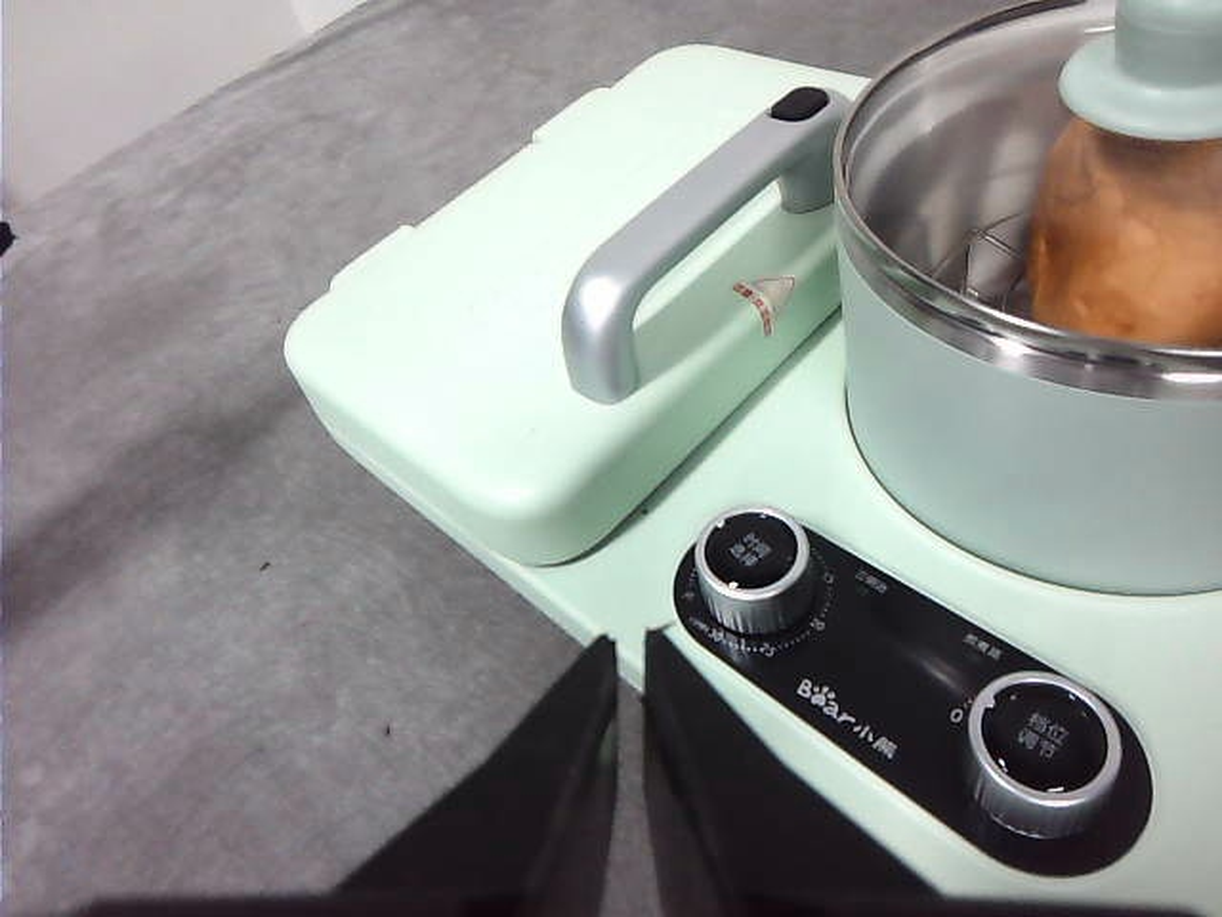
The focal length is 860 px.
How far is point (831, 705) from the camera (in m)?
0.234
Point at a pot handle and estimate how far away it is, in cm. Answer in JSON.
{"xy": [783, 144], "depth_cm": 28.3}
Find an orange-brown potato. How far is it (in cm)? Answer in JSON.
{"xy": [1127, 228], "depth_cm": 21.2}
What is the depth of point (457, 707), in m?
0.320
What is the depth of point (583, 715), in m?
0.095
